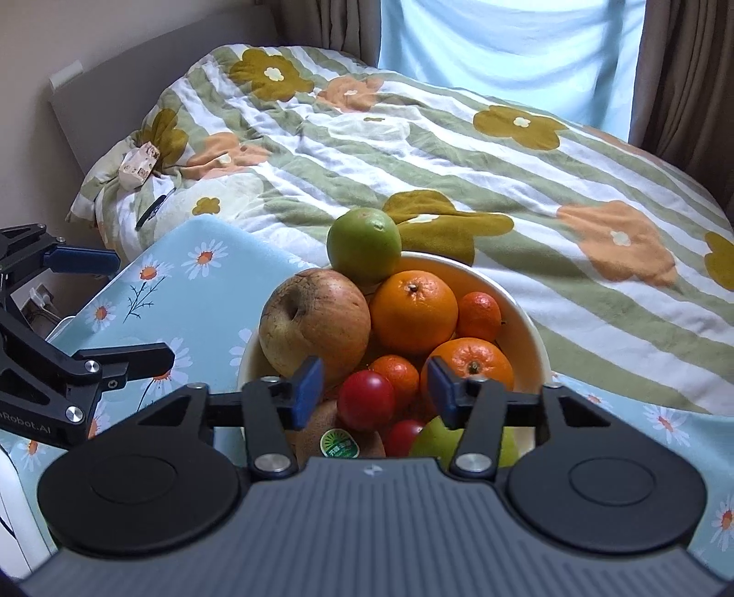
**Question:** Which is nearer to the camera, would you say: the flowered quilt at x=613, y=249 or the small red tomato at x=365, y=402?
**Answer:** small red tomato

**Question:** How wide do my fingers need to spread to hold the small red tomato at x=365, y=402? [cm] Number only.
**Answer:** 3.2

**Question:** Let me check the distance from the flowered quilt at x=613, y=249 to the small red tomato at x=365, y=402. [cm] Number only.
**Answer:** 60.1

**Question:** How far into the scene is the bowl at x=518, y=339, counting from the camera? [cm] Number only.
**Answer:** 21.7

